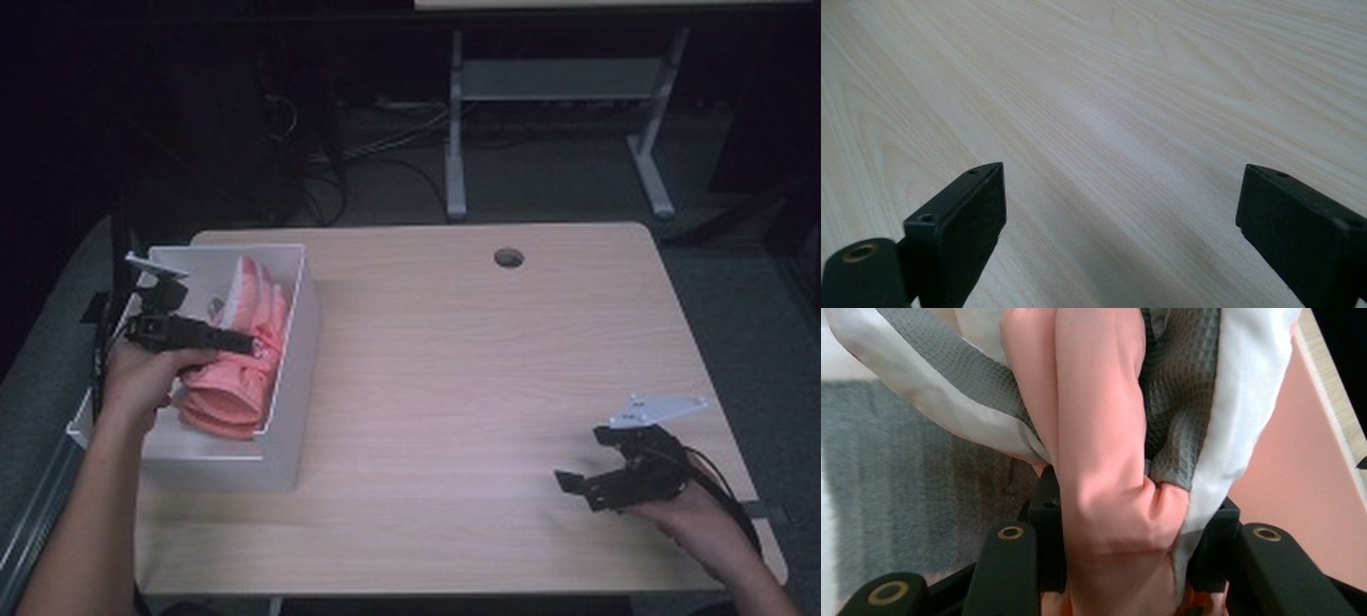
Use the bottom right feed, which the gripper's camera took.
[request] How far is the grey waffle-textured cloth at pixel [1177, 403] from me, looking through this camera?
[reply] about 74 mm
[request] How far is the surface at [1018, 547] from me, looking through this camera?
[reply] about 66 mm
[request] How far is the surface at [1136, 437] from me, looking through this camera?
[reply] about 68 mm
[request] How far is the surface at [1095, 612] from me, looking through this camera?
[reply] about 77 mm
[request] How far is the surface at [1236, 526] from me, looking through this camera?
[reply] about 76 mm
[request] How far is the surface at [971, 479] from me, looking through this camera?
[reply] about 171 mm
